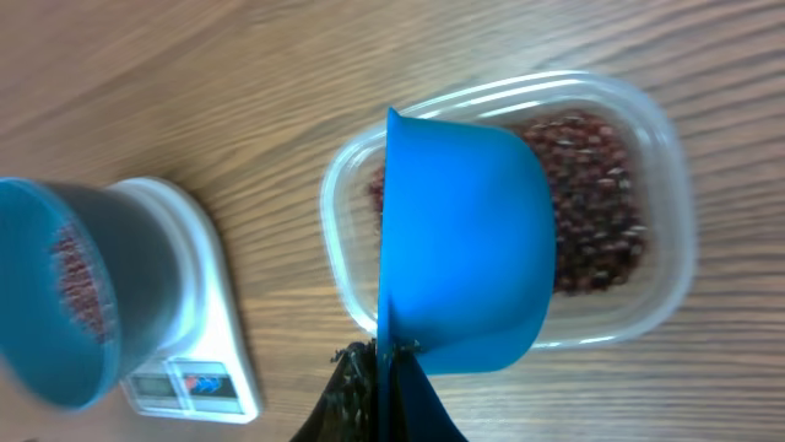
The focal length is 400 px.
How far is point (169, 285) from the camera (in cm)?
28.8
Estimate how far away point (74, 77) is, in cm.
37.6
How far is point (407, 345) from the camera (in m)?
0.097
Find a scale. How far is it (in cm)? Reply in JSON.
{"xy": [194, 382], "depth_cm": 35.1}
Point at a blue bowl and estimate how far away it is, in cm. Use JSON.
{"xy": [82, 323], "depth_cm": 34.4}
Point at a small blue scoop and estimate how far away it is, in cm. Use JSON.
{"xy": [467, 220], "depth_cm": 10.1}
